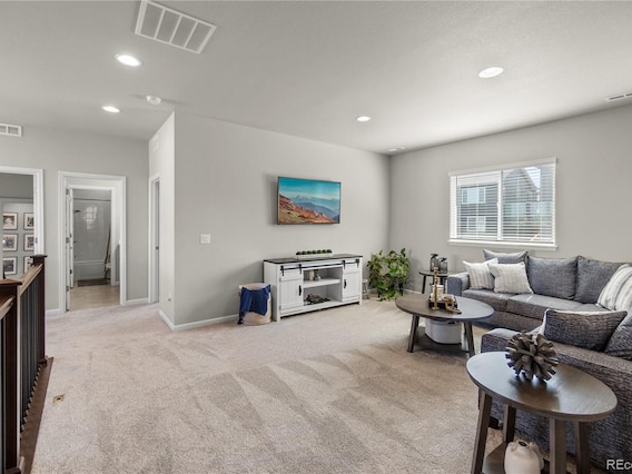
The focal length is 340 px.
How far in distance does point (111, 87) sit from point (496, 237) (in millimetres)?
5233

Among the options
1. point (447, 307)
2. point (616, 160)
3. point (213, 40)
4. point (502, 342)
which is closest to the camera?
point (502, 342)

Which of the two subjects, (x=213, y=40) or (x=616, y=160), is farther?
(x=616, y=160)

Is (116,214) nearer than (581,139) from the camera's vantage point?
No

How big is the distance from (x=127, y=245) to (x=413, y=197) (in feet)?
16.1

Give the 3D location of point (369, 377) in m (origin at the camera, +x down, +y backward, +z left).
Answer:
(1.20, -2.85, -0.46)

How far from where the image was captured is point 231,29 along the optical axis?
7.76 ft

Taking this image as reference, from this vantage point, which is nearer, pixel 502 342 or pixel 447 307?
pixel 502 342

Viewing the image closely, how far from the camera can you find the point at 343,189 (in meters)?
5.85

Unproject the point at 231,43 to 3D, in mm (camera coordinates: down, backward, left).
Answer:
(-1456, -2547, 631)

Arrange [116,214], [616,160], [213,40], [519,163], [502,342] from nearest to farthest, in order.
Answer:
1. [502,342]
2. [213,40]
3. [616,160]
4. [519,163]
5. [116,214]

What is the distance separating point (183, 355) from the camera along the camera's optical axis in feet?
11.1

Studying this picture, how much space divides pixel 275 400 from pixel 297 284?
2304 millimetres

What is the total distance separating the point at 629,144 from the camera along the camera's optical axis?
12.2 ft

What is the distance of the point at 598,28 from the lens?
2292mm

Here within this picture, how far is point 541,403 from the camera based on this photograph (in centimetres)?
139

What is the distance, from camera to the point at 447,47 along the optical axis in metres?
2.55

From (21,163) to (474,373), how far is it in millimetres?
5842

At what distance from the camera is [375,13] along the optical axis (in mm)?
2165

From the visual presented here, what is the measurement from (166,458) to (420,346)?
249cm

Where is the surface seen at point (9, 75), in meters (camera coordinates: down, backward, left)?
(-1.46, -3.09, 2.77)

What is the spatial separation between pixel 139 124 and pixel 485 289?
5.08 meters

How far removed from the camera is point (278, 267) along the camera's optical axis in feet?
14.8
